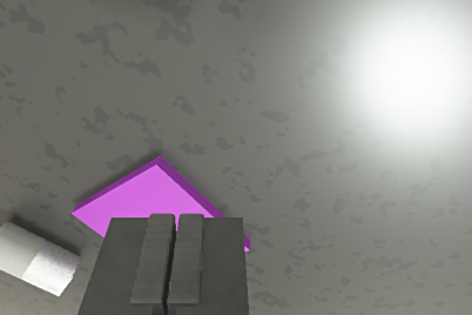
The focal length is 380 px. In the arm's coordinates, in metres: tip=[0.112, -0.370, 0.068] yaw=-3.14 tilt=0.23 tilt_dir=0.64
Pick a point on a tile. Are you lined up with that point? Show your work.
Tile: at (146, 198)
Going straight down, the gripper lands at: (230, 90)
Gap right in the image ≈ -0.040 m
Gap up in the image ≈ -0.062 m
Image right, in the arm's axes = (cos(yaw), sin(yaw)) = (cos(-3.14), sin(-3.14)) = (-1.000, -0.002)
Image up, in the arm's axes = (-sin(yaw), cos(yaw)) = (0.002, -1.000)
Move = gap right * image right + gap up * image up = -0.040 * (-1.000, -0.002) + (-0.062) * (0.002, -1.000) = (0.040, 0.062) m
New position = tip + move = (0.112, -0.370) + (0.040, 0.062) = (0.152, -0.308) m
Distance to move = sqrt(0.040^2 + 0.062^2) = 0.074 m
Lined up (within 0.02 m)? 0.074 >= 0.02, so no
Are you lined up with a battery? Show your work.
Battery: at (31, 257)
Going straight down, the gripper lands at: (230, 90)
Gap right in the image ≈ -0.113 m
Gap up in the image ≈ -0.116 m
Image right, in the arm's axes = (cos(yaw), sin(yaw)) = (cos(-3.14), sin(-3.14)) = (-1.000, -0.002)
Image up, in the arm's axes = (-sin(yaw), cos(yaw)) = (0.002, -1.000)
Move = gap right * image right + gap up * image up = -0.113 * (-1.000, -0.002) + (-0.116) * (0.002, -1.000) = (0.113, 0.116) m
New position = tip + move = (0.112, -0.370) + (0.113, 0.116) = (0.225, -0.254) m
Distance to move = sqrt(0.113^2 + 0.116^2) = 0.162 m
Lined up (within 0.02 m)? 0.162 >= 0.02, so no
